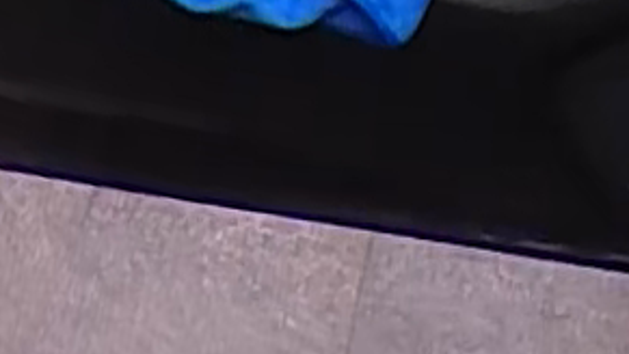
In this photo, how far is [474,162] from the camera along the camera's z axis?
31.41 inches

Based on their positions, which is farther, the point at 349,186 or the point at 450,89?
the point at 349,186

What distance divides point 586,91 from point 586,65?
0.071 ft

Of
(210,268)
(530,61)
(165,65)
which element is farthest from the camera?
(210,268)

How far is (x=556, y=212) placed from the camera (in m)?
0.846

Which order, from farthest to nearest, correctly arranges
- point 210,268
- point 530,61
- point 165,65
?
1. point 210,268
2. point 165,65
3. point 530,61

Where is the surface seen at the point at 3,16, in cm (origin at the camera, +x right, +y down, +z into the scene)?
(-21.5, -11.1, 92.1)

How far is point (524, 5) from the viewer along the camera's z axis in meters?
0.738

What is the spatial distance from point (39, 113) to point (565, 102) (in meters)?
0.418

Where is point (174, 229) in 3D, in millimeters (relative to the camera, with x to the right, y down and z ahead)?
(-151, 57, 1447)

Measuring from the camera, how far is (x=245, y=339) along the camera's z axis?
52.32 inches

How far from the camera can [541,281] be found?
1399 mm

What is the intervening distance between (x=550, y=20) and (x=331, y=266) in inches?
28.05

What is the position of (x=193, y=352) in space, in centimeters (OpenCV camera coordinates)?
(-11.8, 17.1, 131.7)

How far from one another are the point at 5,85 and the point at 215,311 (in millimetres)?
462

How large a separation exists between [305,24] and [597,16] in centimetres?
15.7

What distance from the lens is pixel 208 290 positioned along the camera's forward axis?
4.549ft

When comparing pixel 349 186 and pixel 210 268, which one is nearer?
pixel 349 186

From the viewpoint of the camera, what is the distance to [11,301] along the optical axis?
1.359 metres

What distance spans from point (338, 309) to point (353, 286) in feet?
0.149

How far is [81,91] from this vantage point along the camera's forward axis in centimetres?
93.6

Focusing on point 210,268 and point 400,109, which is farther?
point 210,268

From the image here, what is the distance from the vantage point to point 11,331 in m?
1.336
